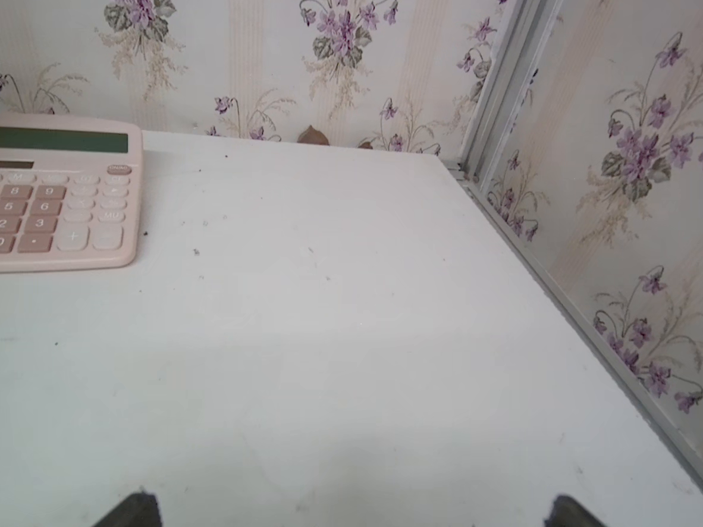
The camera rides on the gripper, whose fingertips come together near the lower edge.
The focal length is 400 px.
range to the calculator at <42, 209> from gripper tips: 309 mm.
